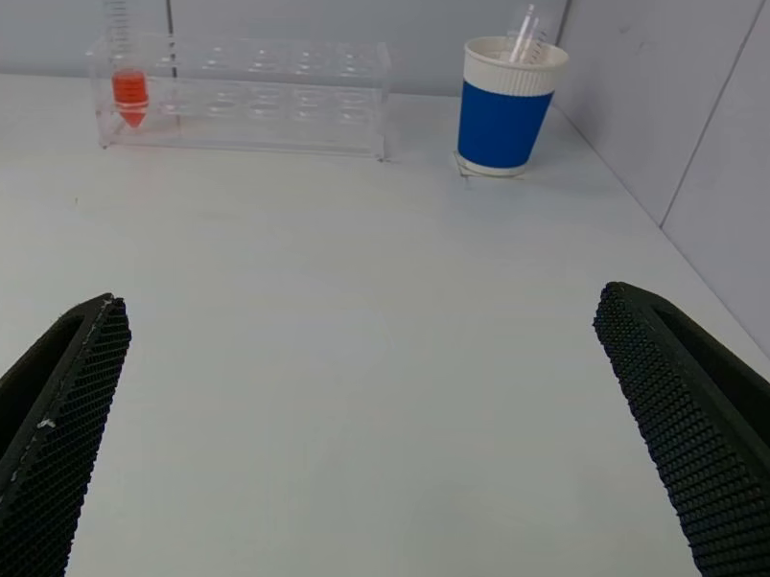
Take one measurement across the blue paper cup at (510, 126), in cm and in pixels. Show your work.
Physical size ≈ 8.7 cm
Opposite edges: (507, 175), (515, 64)
Size in pixels = √((515 - 507)² + (175 - 64)²) = 111 px
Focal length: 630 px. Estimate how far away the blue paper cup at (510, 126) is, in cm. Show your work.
Depth = focal length × physical size / size in pixels = 630 × 8.7 / 111 = 49.4 cm
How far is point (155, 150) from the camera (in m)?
0.511
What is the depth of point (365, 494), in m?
0.258
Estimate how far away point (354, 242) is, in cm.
41.4
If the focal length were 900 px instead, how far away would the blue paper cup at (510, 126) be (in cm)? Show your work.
Depth = focal length × physical size / size in pixels = 900 × 8.7 / 111 = 70.5 cm
